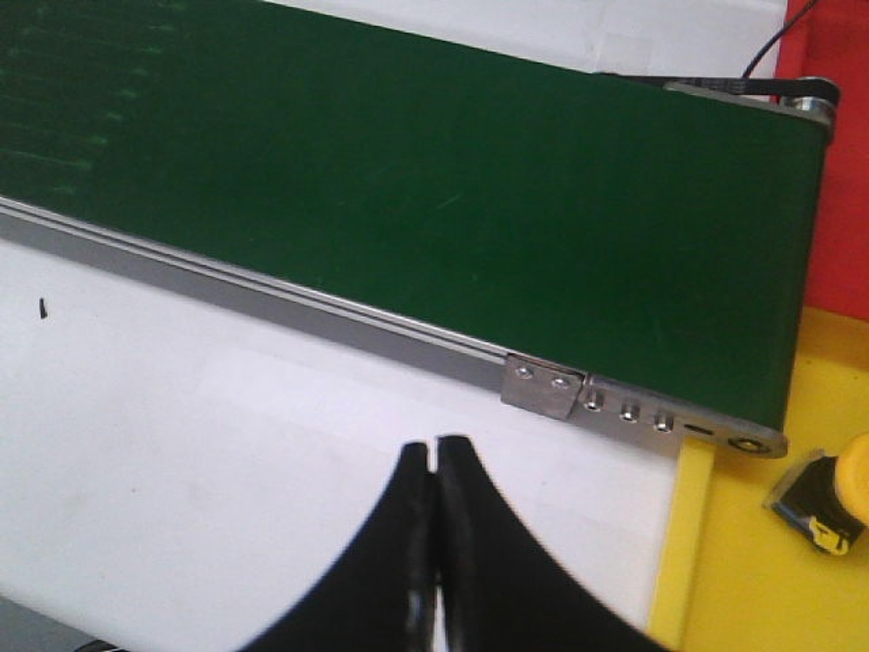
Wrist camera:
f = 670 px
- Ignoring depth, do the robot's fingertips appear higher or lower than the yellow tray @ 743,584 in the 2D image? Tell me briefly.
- The robot's fingertips are higher in the 2D image.
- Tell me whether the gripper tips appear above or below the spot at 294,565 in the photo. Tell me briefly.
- The gripper tips appear above the spot at 294,565 in the photo.
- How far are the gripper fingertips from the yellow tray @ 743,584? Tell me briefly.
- Looks like 0.248 metres.
